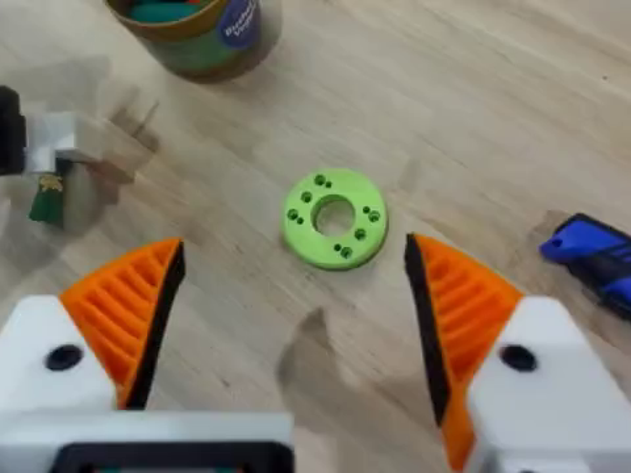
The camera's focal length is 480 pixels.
### I'm trying to figure out how much farther back the point at <310, 21> is than the point at <213, 337>. Any idea? Use a full sentence.
In this image, the point at <310, 21> is behind the point at <213, 337> by roughly 65 millimeters.

### I'm trying to figure out how much farther back the point at <76, 230> is than the blue screwdriver at <623, 268>. Any idea? Use a full sentence.
In this image, the point at <76, 230> is behind the blue screwdriver at <623, 268> by roughly 109 millimeters.

### I'm trying to figure out how much farther back the point at <259, 113> is than the point at <405, 314>. Any idea? Use a full sentence.
In this image, the point at <259, 113> is behind the point at <405, 314> by roughly 65 millimeters.

### Need depth of the point at <518, 229> from the camera. Use a full sentence.
In this image, the depth of the point at <518, 229> is roughly 407 millimeters.

### Let me know the depth of the point at <201, 321>. Use a full sentence.
From the viewpoint of this photo, the point at <201, 321> is 424 millimeters away.

### How far apart are the point at <259, 113> and the blue screwdriver at <623, 268> in real space, point to point? Use a full sentence.
The direct distance between the point at <259, 113> and the blue screwdriver at <623, 268> works out to 326 millimeters.

